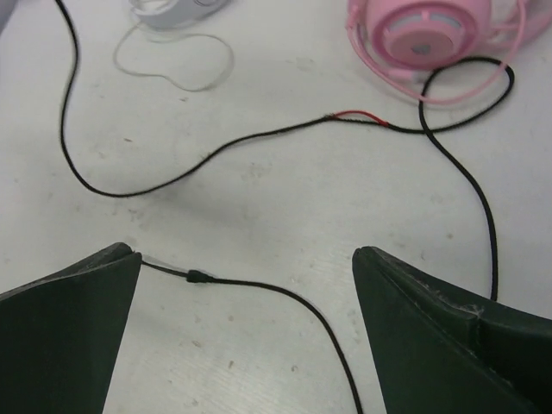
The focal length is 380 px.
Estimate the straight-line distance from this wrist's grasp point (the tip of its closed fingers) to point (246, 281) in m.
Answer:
0.24

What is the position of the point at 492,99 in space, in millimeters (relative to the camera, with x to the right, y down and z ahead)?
(209, -104, 373)

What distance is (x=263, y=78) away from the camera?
45.6cm

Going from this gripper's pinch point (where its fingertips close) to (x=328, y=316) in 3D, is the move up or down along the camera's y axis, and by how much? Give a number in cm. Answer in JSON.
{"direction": "down", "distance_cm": 8.4}

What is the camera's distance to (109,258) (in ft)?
0.40

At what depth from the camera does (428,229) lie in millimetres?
353

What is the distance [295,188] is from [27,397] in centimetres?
34.0

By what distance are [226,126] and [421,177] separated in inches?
8.88

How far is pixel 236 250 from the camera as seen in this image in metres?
0.40

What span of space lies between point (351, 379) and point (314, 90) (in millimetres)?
303

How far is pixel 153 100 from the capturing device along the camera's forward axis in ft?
1.62

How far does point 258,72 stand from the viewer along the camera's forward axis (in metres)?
0.46

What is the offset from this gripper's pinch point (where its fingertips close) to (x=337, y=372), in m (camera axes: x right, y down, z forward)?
(0.067, 0.129, 0.187)

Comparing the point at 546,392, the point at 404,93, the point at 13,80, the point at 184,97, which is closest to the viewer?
the point at 546,392

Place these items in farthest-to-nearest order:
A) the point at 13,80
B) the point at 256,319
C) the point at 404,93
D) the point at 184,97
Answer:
1. the point at 13,80
2. the point at 184,97
3. the point at 404,93
4. the point at 256,319

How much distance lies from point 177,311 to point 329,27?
0.37 m

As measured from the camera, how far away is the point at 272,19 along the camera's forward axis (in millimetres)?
480

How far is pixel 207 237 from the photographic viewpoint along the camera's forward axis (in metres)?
0.41

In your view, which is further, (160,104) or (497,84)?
(160,104)

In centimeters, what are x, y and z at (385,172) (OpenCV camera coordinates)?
(10.8, -3.5, 38.0)

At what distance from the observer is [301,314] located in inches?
14.15

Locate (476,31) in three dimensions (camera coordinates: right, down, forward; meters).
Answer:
(0.174, -0.153, 0.334)

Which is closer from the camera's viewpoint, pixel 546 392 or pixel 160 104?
pixel 546 392

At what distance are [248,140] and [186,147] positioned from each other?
3.19 inches

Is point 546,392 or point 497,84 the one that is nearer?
point 546,392

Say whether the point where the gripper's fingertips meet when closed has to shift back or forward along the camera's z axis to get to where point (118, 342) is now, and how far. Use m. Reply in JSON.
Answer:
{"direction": "back", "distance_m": 0.020}

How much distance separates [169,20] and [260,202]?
0.30 meters
